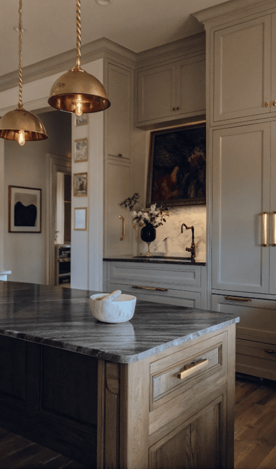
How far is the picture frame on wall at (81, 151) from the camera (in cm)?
442.6
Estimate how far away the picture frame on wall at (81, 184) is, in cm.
443.8
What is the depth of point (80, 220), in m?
4.438
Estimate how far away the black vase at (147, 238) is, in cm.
445.7
